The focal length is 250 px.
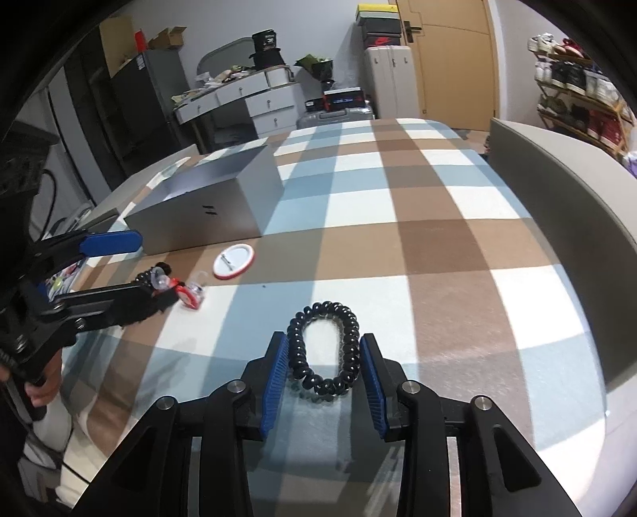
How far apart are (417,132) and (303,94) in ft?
5.733

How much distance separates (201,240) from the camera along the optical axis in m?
0.236

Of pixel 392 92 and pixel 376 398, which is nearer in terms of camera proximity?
pixel 376 398

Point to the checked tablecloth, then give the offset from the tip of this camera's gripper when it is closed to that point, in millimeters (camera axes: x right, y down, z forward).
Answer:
(398, 223), offset (62, -82, 71)

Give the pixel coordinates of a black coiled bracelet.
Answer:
[323,350]

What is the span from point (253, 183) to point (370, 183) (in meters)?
0.128

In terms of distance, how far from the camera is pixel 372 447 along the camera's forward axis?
93 millimetres

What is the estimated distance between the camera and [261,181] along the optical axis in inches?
8.89

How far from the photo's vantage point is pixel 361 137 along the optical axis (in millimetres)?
397

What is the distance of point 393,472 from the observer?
8.2 cm

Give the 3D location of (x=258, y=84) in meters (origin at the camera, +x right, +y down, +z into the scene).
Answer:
(-0.448, -1.295, 1.235)

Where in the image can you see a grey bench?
(565, 191)

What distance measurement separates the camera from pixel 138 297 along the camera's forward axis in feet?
0.557

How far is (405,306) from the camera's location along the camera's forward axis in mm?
144

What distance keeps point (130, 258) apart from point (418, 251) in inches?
14.67

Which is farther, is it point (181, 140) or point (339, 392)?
point (181, 140)

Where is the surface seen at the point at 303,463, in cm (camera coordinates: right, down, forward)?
(-1.0, 9.0, 9.3)

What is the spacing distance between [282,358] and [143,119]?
237.0 cm

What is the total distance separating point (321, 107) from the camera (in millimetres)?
1283

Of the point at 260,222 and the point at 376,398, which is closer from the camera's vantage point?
the point at 376,398
